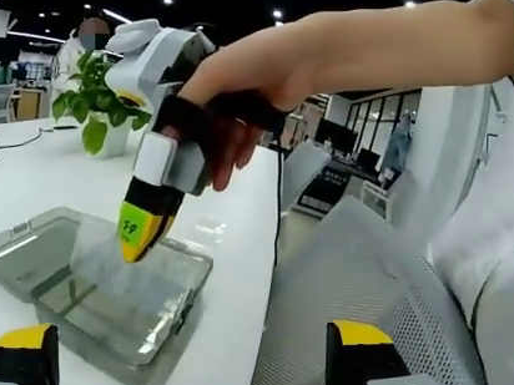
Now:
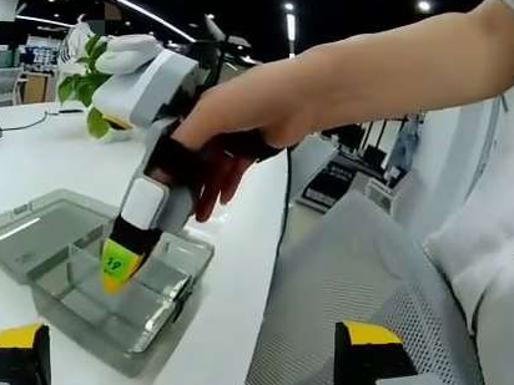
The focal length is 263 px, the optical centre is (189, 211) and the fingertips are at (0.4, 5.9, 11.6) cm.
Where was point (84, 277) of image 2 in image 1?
[86, 292]
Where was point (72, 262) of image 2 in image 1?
[74, 278]
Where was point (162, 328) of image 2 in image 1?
[166, 340]
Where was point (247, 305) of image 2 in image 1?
[247, 314]
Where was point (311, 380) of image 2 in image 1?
out of view
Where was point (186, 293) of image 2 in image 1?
[187, 306]
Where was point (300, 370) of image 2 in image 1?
[302, 377]
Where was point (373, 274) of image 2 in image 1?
[371, 278]
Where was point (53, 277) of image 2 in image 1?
[55, 294]
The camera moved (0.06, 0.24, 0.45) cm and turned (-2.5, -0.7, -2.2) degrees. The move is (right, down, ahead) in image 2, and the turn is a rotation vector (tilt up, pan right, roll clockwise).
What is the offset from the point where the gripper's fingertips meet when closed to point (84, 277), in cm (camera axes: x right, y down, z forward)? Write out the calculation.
In image 1: (86, 292)
Lens distortion: too large to triangulate
Depth ≈ 23.3 cm
Right of the camera ≈ -10.2 cm
Down from the camera ≈ 6.3 cm
Offset = (right, down, depth) - fingertips = (-10.2, 6.3, 23.3) - (0.4, 5.9, 11.6) = (-10.6, 0.4, 11.7) cm
Would the fingertips close on that exact spot? no
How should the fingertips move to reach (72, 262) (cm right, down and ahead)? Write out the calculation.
In image 1: (74, 278)
Lens distortion: too large to triangulate
Depth ≈ 23.0 cm
Right of the camera ≈ -11.1 cm
Down from the camera ≈ 4.8 cm
Offset = (right, down, depth) - fingertips = (-11.1, 4.8, 23.0) - (0.4, 5.9, 11.6) = (-11.5, -1.1, 11.4) cm
Would the fingertips close on that exact spot? no
